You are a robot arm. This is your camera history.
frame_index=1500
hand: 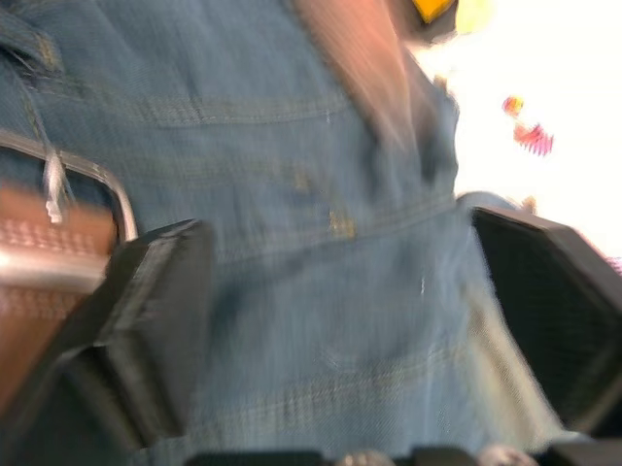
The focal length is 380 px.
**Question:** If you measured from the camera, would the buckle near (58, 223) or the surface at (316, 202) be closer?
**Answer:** buckle near (58, 223)

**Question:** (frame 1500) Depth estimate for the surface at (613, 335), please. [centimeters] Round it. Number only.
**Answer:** 6

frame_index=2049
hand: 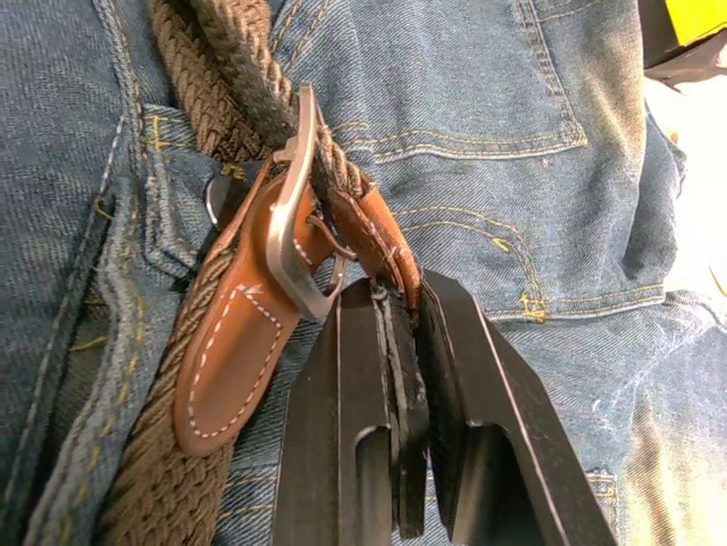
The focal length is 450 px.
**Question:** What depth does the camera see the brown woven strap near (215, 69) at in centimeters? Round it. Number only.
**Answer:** 11

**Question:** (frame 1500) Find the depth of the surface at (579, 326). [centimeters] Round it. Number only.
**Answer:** 6

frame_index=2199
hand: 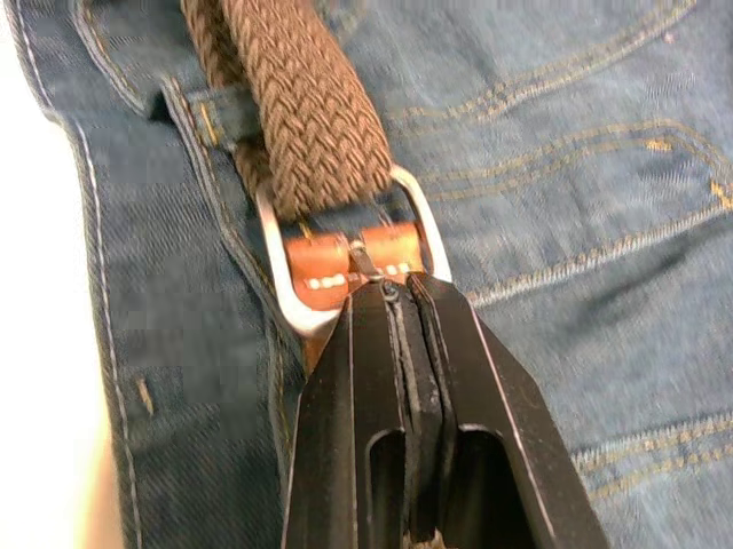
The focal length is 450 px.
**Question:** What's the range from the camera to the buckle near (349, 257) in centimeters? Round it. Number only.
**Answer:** 10

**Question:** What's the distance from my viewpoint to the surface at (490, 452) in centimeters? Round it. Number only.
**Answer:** 6

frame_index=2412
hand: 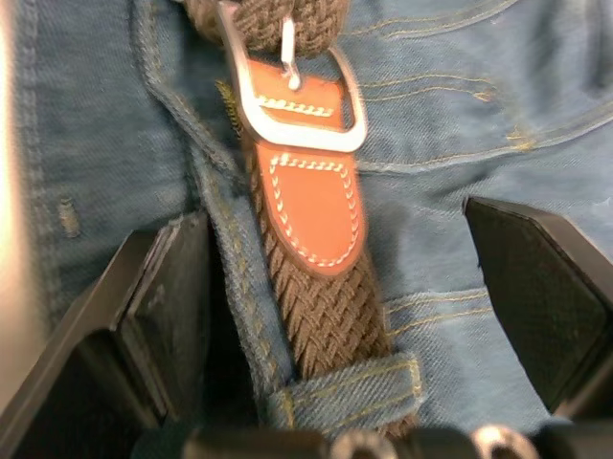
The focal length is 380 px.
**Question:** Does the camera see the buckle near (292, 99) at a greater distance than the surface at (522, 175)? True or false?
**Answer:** False.

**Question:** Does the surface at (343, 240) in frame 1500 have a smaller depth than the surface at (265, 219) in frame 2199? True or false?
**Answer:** False.

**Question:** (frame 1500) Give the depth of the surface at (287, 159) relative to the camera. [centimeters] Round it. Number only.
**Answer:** 21

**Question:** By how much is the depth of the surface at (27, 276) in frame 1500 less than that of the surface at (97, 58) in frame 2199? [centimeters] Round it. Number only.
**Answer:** 5

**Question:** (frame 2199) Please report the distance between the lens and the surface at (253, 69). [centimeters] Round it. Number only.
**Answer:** 11

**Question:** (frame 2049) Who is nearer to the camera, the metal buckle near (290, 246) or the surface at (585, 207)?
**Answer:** metal buckle near (290, 246)

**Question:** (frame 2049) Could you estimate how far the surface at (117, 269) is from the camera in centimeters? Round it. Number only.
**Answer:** 8

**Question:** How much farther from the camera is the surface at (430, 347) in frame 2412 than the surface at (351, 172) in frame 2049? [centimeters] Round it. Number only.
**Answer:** 3

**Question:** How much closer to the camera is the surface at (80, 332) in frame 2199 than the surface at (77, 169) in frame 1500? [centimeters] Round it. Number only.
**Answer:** 2

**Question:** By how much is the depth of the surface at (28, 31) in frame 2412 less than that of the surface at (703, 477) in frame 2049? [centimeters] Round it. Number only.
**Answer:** 17

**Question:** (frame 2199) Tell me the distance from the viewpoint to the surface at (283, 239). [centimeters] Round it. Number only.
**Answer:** 11

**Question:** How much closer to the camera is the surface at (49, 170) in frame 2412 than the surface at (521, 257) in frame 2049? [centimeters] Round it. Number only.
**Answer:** 9

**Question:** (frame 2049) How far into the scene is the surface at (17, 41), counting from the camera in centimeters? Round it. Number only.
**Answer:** 9

